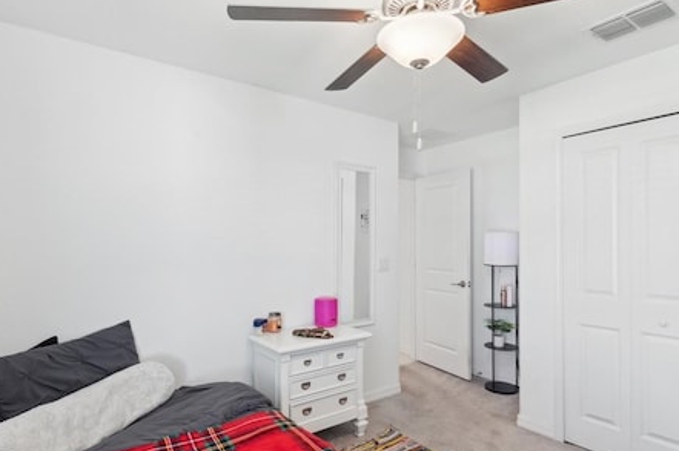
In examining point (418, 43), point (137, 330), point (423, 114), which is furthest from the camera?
point (423, 114)

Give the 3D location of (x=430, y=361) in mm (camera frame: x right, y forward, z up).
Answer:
(1044, 4339, -1569)

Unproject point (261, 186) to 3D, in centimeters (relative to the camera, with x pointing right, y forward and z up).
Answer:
(-58, 289, 28)

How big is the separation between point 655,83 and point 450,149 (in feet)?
7.13

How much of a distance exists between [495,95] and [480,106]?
24 centimetres

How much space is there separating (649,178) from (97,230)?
3341mm

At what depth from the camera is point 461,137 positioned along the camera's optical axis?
4.23m

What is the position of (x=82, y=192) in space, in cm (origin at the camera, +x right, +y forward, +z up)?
(-147, 219, 18)

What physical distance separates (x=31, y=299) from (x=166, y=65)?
5.25 feet

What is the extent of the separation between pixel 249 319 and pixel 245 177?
1.04 metres

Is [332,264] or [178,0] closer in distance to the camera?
[178,0]

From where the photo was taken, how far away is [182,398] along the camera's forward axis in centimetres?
198

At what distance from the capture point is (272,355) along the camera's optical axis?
8.17 feet

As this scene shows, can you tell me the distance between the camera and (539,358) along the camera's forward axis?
112 inches

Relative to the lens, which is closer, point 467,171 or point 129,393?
point 129,393

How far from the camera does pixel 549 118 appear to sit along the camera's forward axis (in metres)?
2.86

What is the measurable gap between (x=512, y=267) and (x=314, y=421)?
2.47m

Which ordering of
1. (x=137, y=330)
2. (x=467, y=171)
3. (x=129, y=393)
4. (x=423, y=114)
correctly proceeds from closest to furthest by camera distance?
1. (x=129, y=393)
2. (x=137, y=330)
3. (x=423, y=114)
4. (x=467, y=171)

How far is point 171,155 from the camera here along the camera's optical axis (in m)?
2.51

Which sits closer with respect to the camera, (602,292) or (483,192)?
(602,292)

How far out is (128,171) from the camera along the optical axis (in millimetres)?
2351

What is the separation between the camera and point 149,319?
2.35 metres

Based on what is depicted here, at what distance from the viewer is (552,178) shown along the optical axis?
2831 millimetres
